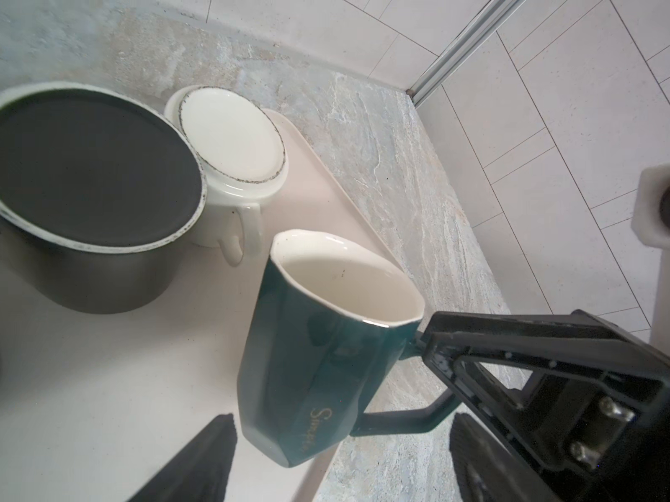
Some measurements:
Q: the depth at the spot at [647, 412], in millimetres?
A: Approx. 94 mm
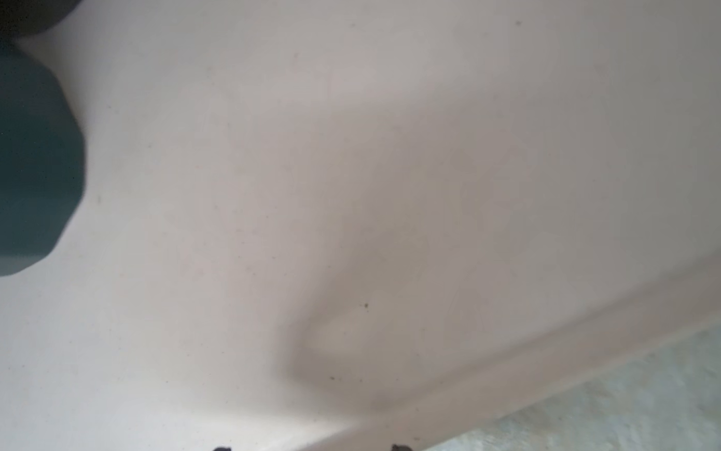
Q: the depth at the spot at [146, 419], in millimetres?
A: Approx. 114 mm
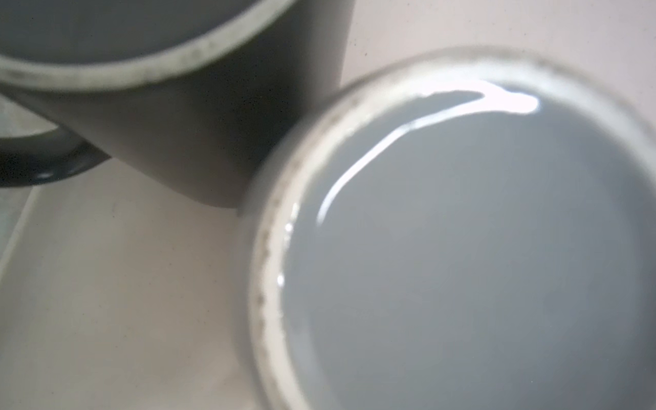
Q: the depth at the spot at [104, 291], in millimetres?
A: Approx. 131 mm
